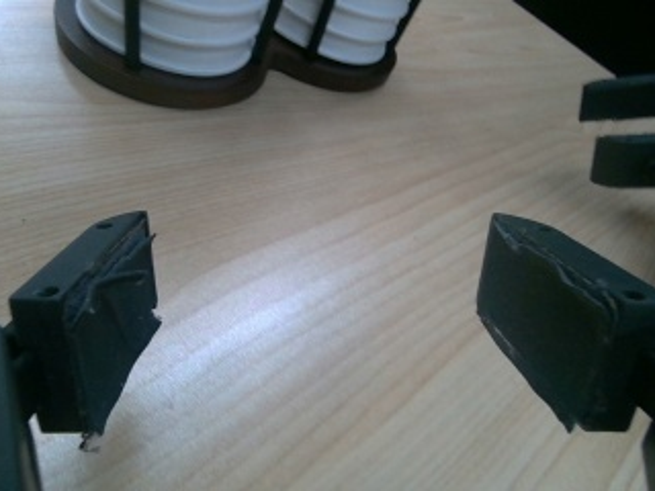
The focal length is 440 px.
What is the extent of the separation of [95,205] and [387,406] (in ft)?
0.411

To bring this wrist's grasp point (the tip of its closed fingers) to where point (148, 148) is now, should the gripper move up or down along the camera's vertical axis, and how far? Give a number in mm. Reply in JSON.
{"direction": "up", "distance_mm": 47}

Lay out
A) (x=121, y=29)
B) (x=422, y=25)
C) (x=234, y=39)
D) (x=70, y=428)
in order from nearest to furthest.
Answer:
1. (x=70, y=428)
2. (x=121, y=29)
3. (x=234, y=39)
4. (x=422, y=25)

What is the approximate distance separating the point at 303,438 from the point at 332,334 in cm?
3.9

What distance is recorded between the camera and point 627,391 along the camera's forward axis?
77 mm

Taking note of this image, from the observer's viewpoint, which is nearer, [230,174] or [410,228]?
[230,174]

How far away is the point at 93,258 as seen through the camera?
74 millimetres

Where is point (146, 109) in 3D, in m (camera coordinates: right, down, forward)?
(-0.082, -0.062, 0.193)

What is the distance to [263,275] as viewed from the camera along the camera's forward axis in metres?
0.165

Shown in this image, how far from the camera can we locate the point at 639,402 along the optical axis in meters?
0.077

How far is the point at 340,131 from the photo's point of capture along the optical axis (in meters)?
0.242

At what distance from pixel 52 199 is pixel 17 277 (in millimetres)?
33

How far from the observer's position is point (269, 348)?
0.148 m

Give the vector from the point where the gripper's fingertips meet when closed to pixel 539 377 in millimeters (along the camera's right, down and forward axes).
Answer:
(41, 19, -23)

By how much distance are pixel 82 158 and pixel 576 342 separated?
0.552 feet

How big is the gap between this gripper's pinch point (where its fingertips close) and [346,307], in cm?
6.2

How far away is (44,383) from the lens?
65 mm

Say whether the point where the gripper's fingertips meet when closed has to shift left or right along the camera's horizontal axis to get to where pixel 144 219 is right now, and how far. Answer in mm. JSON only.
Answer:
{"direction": "left", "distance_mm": 40}

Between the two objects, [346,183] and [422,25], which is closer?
[346,183]

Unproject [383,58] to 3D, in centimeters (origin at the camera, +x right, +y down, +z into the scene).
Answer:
(3.5, -12.0, 28.6)

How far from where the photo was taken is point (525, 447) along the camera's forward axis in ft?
0.550

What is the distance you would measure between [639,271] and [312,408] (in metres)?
0.236

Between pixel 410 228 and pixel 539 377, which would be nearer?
pixel 539 377

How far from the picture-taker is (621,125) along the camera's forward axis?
0.422 m

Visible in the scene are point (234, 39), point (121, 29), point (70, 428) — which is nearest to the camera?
point (70, 428)

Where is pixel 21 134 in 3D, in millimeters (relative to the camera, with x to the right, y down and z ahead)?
(-117, -43, 158)
